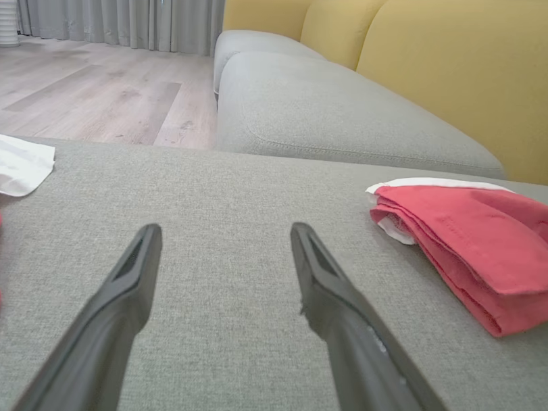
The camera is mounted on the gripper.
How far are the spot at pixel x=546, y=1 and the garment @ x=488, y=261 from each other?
85 centimetres

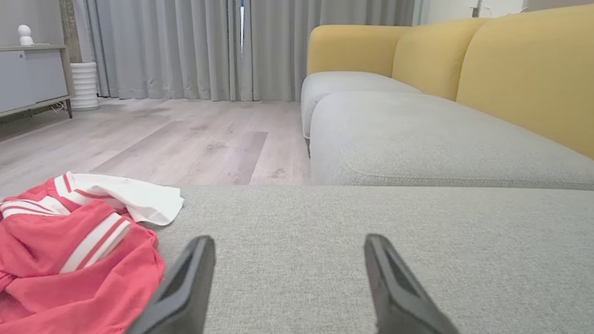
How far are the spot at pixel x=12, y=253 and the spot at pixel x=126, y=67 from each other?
388 centimetres

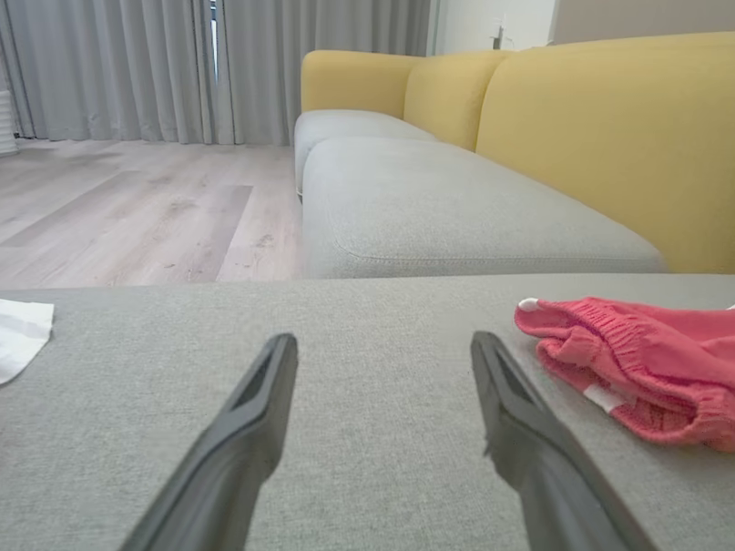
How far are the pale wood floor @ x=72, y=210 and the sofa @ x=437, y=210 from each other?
169 centimetres

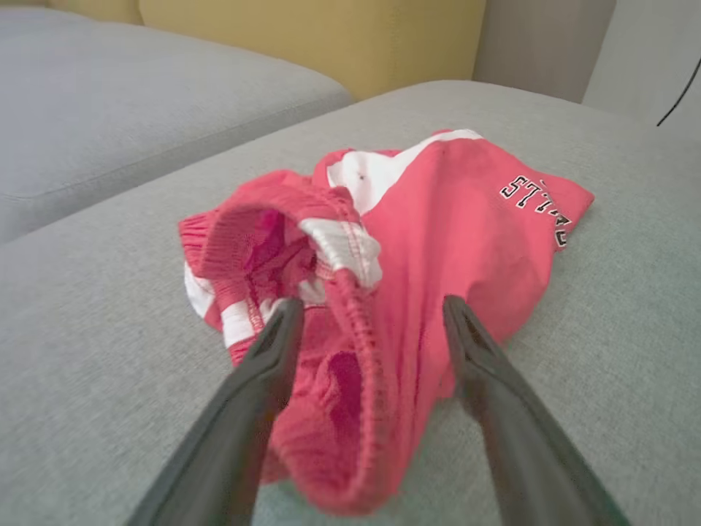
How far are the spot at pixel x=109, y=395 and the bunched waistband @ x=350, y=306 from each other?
13 centimetres

